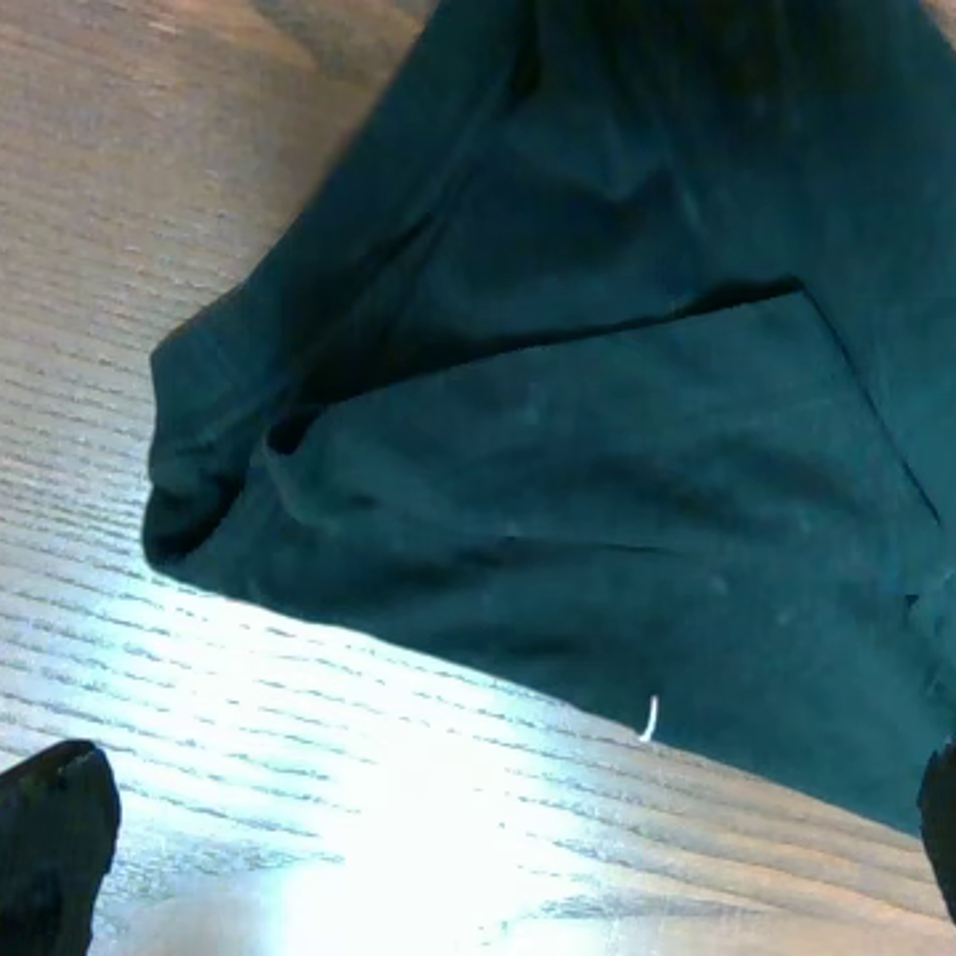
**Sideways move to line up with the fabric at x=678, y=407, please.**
Right: 38 millimeters

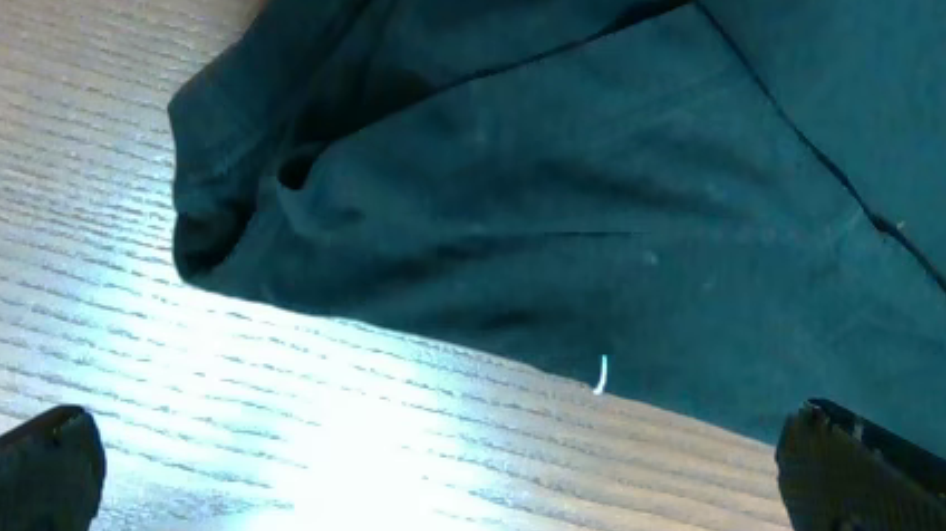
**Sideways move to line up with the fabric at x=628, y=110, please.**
Right: 54 millimeters

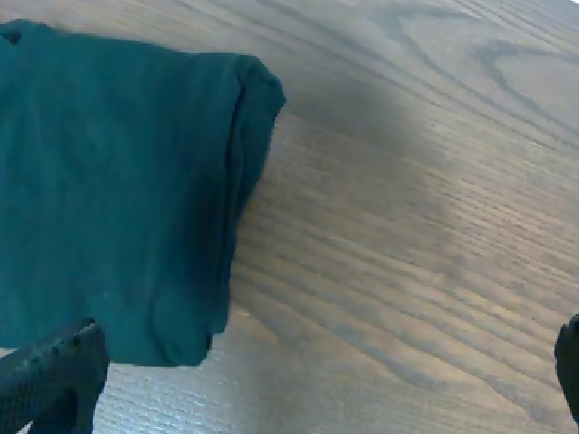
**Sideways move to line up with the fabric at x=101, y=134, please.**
Left: 130 millimeters

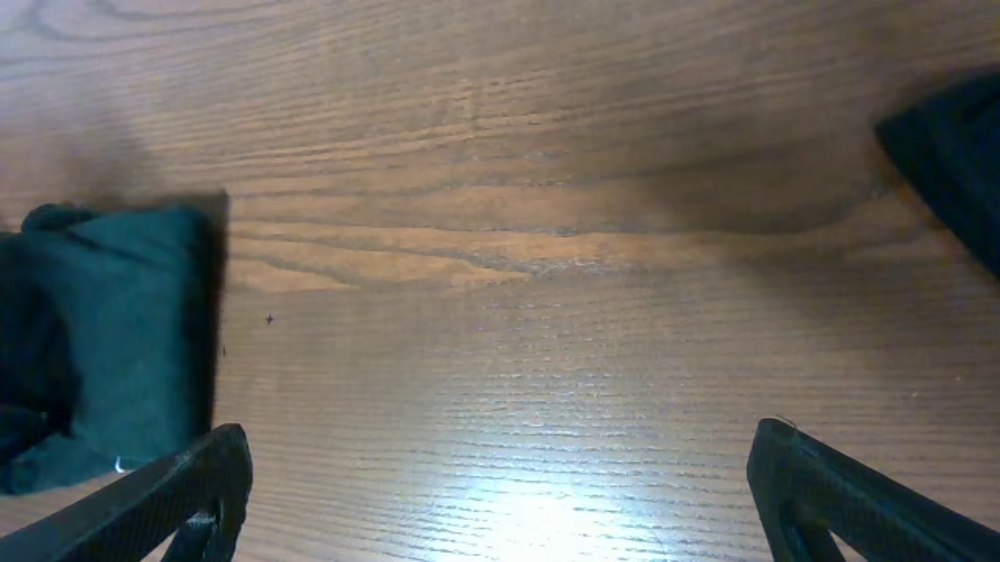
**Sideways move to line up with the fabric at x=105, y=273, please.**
Left: 250 millimeters

